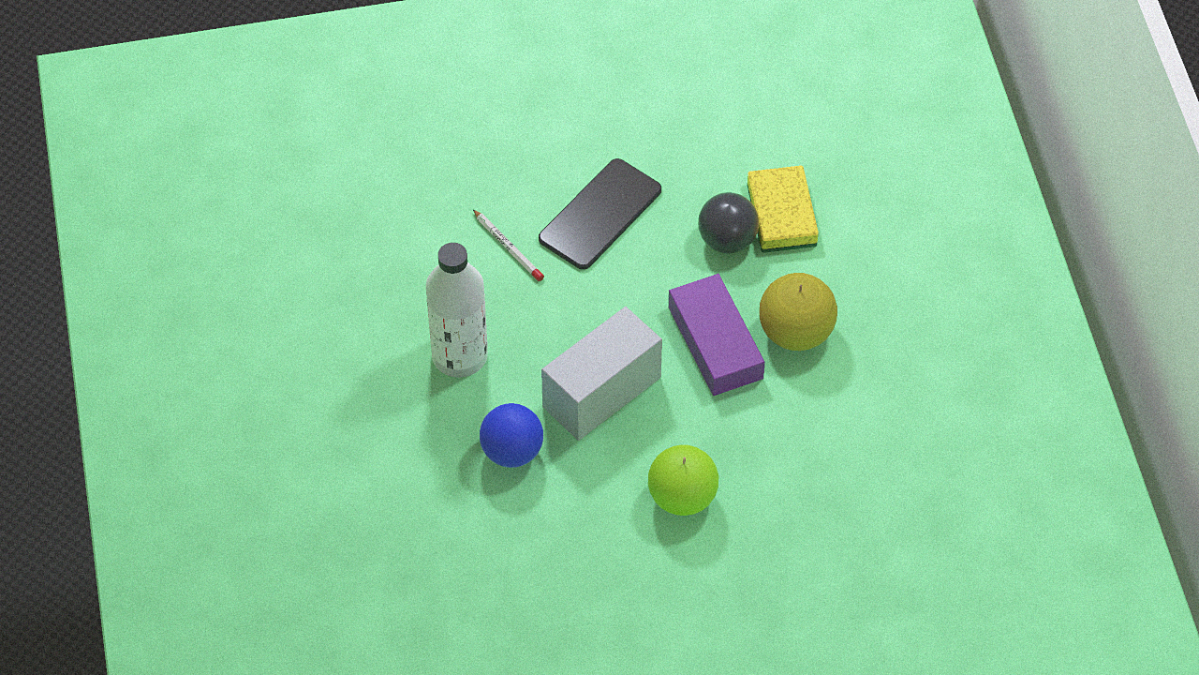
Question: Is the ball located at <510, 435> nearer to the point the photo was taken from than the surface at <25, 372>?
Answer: Yes

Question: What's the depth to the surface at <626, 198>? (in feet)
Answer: 10.3 feet

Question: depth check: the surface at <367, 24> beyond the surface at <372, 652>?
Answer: Yes

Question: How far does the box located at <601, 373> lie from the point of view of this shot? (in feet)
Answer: 9.7 feet

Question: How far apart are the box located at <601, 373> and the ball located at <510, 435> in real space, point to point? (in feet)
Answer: 0.4 feet

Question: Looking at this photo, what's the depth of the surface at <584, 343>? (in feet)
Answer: 9.7 feet

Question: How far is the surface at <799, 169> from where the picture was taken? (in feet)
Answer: 10.3 feet

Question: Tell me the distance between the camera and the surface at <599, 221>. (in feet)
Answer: 10.3 feet

